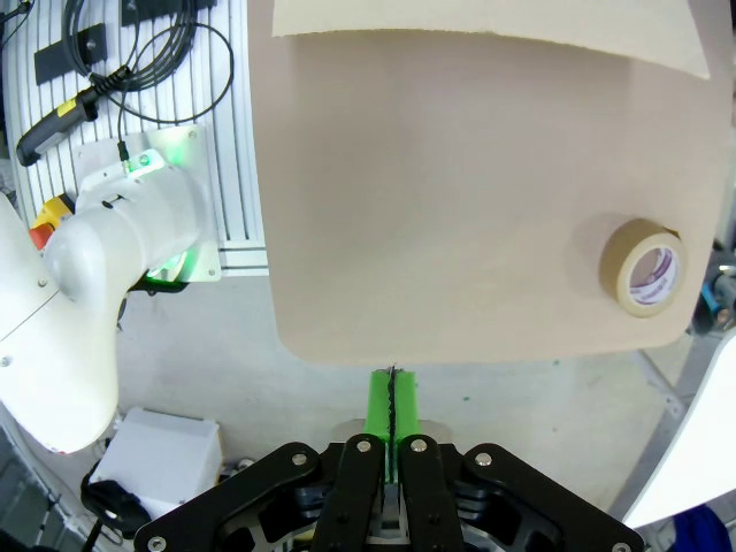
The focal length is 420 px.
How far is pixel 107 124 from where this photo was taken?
51.9 centimetres

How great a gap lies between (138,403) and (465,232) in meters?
1.903

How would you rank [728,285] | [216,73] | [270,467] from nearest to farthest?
[270,467], [216,73], [728,285]

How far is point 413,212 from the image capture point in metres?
0.438

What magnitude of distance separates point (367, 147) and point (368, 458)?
35.7cm

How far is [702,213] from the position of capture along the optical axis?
42.5cm

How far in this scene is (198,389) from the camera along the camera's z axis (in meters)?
1.708

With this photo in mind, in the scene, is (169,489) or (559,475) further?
(559,475)

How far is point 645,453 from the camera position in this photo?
1.937 m

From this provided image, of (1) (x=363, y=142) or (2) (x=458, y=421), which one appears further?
(2) (x=458, y=421)

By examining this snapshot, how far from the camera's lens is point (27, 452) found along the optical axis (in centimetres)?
210.4

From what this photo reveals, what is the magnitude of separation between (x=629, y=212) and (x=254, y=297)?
131.0 cm

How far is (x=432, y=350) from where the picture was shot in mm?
514

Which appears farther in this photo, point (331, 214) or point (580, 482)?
point (580, 482)

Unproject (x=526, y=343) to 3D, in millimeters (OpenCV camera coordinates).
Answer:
(201, 75, 511)

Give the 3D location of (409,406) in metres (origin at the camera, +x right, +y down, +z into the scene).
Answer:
(0.012, 0.037, 0.125)

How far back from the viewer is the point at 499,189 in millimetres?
425

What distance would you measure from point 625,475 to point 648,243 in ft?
7.767

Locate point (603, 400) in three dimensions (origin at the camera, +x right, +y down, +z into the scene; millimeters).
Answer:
(1110, 550, 1731)

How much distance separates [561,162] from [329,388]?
1442 millimetres

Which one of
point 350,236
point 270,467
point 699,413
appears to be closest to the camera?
point 270,467

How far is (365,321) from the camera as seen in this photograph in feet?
1.629

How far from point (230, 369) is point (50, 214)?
48.02 inches
